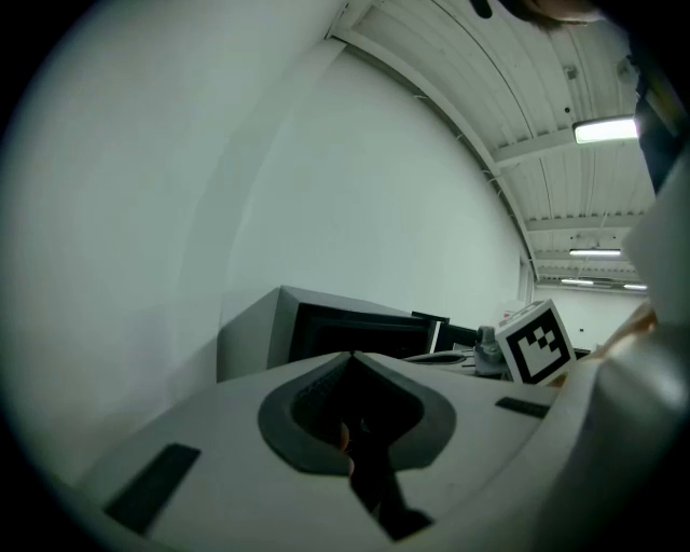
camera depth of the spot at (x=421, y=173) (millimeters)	883
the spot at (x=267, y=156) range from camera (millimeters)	502
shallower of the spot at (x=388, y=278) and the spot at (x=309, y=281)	spot at (x=309, y=281)
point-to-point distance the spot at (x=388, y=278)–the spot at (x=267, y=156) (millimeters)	735
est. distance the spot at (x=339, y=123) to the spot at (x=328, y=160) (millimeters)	247
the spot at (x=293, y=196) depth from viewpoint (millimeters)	564
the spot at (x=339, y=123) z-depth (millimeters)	628
